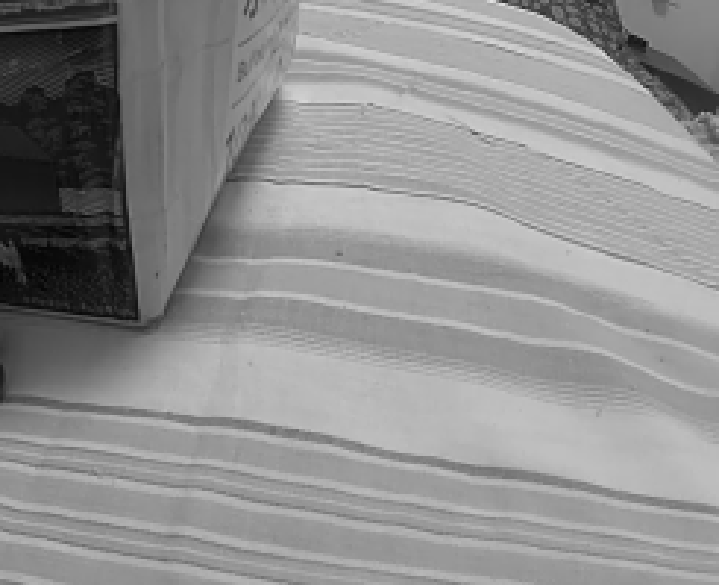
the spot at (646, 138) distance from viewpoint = 0.36 metres
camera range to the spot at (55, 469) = 0.12 metres
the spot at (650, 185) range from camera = 0.30 metres
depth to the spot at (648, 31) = 2.31 metres
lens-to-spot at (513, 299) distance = 0.20 metres
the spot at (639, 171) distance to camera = 0.31 metres
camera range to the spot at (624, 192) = 0.29 metres
